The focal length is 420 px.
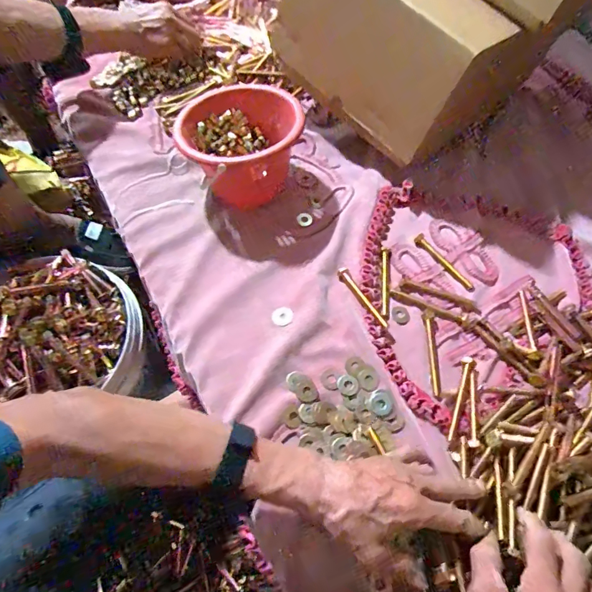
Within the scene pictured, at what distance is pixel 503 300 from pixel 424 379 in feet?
0.54

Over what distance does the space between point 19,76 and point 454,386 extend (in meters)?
0.87

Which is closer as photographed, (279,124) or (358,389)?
(358,389)

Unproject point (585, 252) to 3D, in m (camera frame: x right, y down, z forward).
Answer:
(0.412, -0.062, 0.593)

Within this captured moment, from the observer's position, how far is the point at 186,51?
0.76 m

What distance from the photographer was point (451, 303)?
1.835ft

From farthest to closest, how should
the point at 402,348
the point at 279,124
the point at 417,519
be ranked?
the point at 279,124 → the point at 402,348 → the point at 417,519

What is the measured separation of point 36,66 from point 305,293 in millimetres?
619

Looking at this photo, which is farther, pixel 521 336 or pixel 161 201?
pixel 161 201

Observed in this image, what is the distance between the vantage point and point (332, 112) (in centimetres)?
69.5

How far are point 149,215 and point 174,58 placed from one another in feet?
1.13

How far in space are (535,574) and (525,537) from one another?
3.0 centimetres

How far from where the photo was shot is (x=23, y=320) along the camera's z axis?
60.1cm

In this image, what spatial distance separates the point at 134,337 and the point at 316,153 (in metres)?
0.42

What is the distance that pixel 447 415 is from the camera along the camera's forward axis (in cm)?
48.3

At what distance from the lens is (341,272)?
57.2 cm

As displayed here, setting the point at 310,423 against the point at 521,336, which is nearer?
the point at 310,423

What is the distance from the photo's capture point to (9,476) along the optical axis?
29.6 centimetres

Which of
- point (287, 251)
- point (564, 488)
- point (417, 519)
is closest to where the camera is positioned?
point (417, 519)

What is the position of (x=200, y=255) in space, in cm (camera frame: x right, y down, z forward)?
(-13.5, -5.8, 59.2)

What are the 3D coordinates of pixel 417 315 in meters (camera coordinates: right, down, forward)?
(0.160, 0.025, 0.549)

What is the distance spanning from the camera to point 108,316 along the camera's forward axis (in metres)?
0.63

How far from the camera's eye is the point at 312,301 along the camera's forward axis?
0.55 metres
